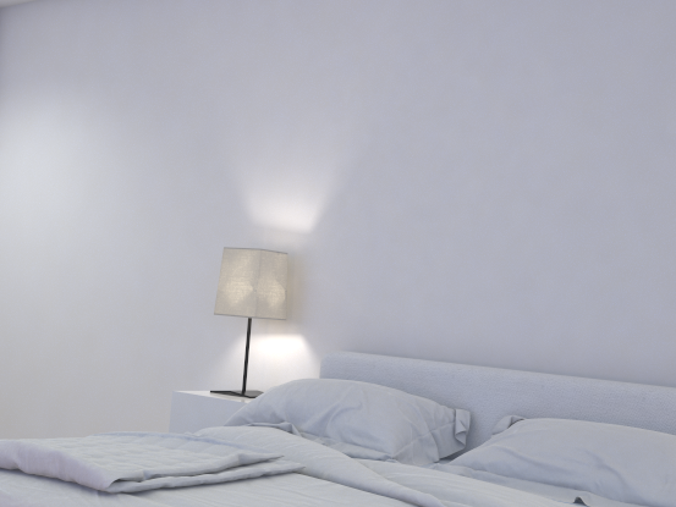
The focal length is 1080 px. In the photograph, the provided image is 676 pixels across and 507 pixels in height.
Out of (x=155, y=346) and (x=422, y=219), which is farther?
(x=155, y=346)

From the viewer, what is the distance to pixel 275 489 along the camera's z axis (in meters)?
2.54

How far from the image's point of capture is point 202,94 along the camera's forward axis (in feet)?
15.9

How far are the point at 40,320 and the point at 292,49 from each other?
1.98 m

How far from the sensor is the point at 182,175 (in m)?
4.88

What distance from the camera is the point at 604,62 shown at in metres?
3.69

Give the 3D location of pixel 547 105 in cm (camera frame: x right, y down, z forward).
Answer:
(72, -51, 381)

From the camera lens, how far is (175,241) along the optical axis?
4.87 meters

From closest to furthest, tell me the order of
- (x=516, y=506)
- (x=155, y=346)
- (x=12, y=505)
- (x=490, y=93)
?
(x=12, y=505), (x=516, y=506), (x=490, y=93), (x=155, y=346)

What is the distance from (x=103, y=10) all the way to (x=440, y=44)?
6.71 ft

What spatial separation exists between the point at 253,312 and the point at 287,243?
403mm

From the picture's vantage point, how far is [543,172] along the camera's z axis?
3.79m

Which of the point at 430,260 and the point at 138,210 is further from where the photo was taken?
the point at 138,210

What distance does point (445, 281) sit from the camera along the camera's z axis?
3988mm

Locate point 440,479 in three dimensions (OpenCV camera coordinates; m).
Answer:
(0.25, 0.56, 2.72)

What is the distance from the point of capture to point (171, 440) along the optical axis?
2.99m

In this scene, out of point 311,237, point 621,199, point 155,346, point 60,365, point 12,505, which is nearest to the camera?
point 12,505

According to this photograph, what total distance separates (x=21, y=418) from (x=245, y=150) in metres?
1.93

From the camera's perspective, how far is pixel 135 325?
16.3 ft

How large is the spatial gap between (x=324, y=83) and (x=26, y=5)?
2.21 m

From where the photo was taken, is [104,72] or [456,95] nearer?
[456,95]

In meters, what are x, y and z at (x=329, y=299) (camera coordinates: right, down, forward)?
(-0.04, 0.18, 4.30)

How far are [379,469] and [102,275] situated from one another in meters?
2.60
